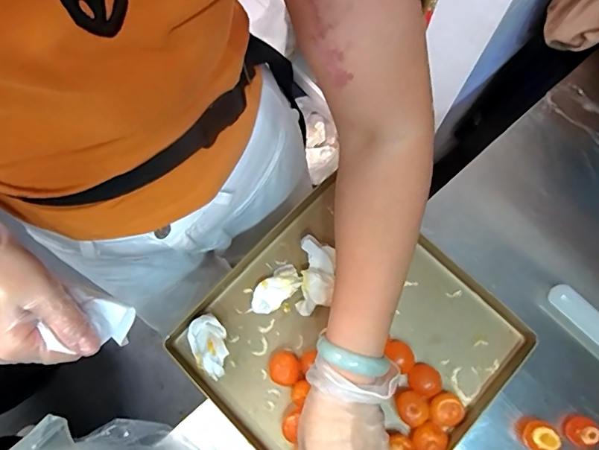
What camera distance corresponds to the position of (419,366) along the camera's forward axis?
1.517ft

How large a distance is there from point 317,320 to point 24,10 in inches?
15.29

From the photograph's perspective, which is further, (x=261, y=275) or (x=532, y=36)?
(x=532, y=36)

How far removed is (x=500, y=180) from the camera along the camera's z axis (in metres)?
0.99

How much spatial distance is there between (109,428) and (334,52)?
0.43 metres

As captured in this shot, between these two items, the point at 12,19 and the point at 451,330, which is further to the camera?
the point at 451,330

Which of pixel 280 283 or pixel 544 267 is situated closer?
pixel 280 283

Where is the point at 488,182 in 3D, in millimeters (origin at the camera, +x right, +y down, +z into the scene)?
(437, -97, 1021)

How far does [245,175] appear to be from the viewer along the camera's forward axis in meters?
0.45

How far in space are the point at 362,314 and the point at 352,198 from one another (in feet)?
0.29

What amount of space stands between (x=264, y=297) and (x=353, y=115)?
25.4cm

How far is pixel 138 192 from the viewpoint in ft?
1.18

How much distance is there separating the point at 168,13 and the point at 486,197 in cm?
98.3

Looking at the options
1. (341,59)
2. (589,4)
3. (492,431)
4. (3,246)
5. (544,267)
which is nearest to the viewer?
(341,59)

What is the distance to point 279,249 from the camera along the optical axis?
1.668ft

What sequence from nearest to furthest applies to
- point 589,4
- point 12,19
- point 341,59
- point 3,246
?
point 12,19 → point 341,59 → point 3,246 → point 589,4

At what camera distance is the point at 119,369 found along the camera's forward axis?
4.271ft

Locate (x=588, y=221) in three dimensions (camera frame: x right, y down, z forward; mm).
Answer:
(570, -7, 871)

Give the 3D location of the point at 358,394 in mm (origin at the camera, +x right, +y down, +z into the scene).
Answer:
(47, 135, 351)

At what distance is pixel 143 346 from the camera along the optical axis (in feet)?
4.38

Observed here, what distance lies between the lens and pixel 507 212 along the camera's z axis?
3.320 feet

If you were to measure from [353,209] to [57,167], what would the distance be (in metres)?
0.20

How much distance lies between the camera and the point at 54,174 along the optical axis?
0.975 ft
